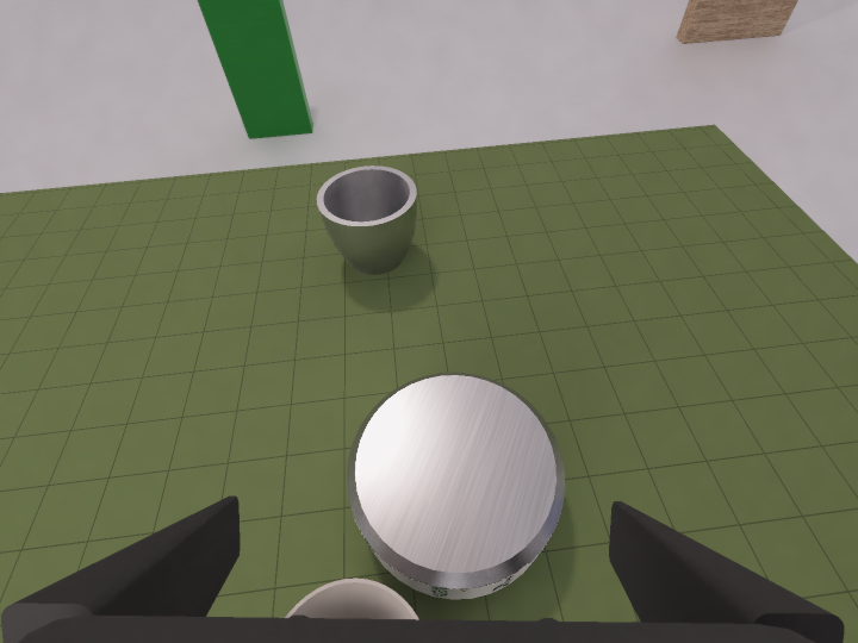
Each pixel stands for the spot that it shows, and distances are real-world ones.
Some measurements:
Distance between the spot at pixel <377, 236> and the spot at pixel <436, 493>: 142 mm
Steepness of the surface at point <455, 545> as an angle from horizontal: 0 deg
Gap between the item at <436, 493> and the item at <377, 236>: 90 mm
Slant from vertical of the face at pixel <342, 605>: 10 deg
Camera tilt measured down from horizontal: 51 deg
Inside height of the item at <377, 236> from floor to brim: 43 mm
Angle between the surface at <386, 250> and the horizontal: 80 deg
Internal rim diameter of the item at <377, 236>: 50 mm
